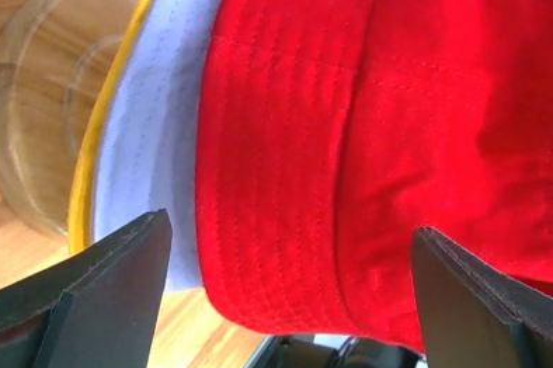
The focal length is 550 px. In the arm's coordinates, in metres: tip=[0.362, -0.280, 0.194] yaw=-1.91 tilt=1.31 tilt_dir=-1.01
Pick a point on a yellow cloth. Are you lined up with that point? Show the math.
Yellow cloth: at (82, 186)
Going straight down, the gripper lands at: (82, 212)
Gap right in the picture ≈ 0.002 m
Gap up in the picture ≈ 0.008 m
Picture right, in the arm's axes = (cos(yaw), sin(yaw)) = (cos(-1.91), sin(-1.91)) = (-0.333, -0.943)
Picture up, in the arm's axes = (-sin(yaw), cos(yaw)) = (0.943, -0.333)
Move = gap right × picture right + gap up × picture up = 0.002 × (-0.333, -0.943) + 0.008 × (0.943, -0.333) = (0.007, -0.005) m
Target = tip + move = (0.362, -0.280) + (0.007, -0.005) = (0.369, -0.285) m
Distance to move = √(0.007² + (-0.005)²) = 0.009 m
Lined up (within 0.02 m)? 0.009 < 0.02, so yes
